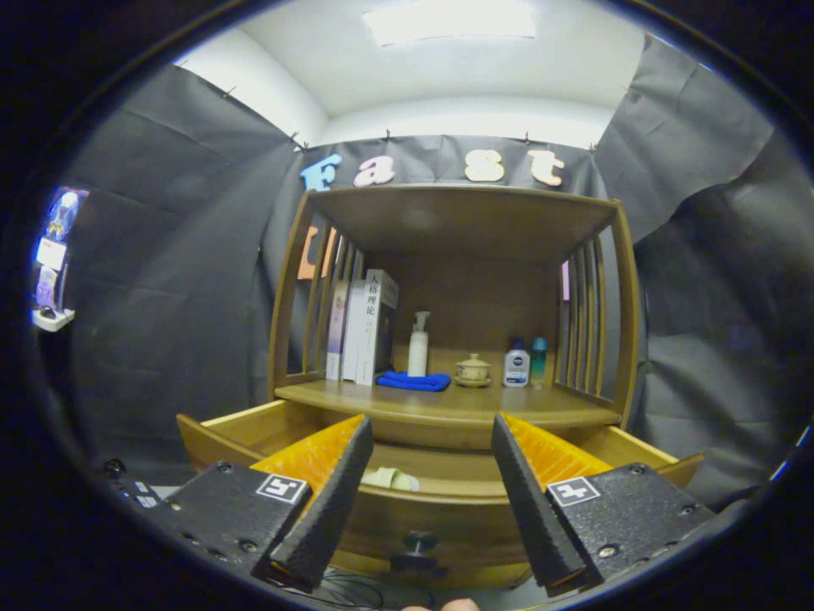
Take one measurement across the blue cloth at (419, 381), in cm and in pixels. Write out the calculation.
Actual size ≈ 15.0 cm
Endpoints: (376, 379), (449, 383)
Apparent size = √((449 - 376)² + (383 - 379)²) = 73 px
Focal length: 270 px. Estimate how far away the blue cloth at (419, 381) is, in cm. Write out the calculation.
Depth = focal length × actual size / apparent size = 270 × 15.0 / 73 = 55.5 cm
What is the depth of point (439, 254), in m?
0.696
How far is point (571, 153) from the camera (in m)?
1.190
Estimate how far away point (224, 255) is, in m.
0.890
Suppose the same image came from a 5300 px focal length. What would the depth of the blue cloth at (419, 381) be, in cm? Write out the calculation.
Depth = focal length × actual size / apparent size = 5300 × 15.0 / 73 = 1089.0 cm
